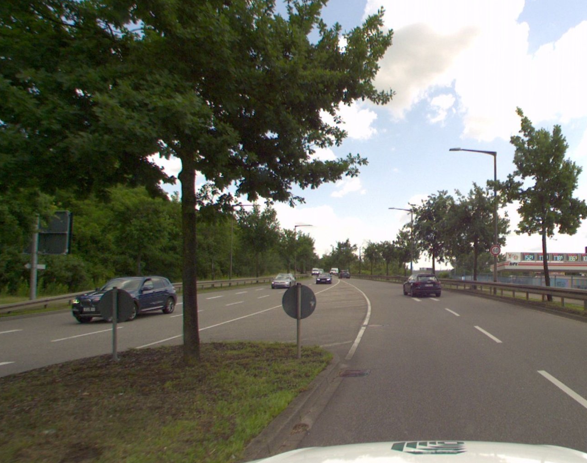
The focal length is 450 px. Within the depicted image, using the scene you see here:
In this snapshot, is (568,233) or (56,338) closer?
(56,338)

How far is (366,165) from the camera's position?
9.33 meters

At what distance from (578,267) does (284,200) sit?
1866 inches

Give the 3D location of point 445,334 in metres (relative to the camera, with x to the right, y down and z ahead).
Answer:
(3.88, 2.59, 10.75)

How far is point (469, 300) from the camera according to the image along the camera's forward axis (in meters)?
22.2

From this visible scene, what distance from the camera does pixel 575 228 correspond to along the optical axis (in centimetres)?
1650

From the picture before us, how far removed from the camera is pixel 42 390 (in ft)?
22.9

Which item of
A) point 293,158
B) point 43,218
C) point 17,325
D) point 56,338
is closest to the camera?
point 293,158

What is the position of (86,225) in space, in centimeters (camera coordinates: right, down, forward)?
(-1646, -21, 4454)

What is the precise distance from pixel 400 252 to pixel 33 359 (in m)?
48.7

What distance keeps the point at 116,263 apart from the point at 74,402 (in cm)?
3851

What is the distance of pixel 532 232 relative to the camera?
18677mm

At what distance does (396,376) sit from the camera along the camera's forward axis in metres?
6.71

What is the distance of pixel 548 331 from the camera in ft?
32.2

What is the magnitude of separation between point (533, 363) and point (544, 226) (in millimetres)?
11814

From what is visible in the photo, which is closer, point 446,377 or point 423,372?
point 446,377

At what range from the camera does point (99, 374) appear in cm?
783

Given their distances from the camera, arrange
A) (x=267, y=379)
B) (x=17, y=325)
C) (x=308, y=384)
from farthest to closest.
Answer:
(x=17, y=325) > (x=267, y=379) > (x=308, y=384)

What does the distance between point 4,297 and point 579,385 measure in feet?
104

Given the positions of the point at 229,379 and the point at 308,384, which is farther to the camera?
the point at 229,379

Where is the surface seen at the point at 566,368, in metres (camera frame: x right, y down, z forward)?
(4.26, 2.12, 6.06)

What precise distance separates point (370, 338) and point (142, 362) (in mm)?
4940

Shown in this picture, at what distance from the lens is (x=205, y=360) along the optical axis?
806 cm
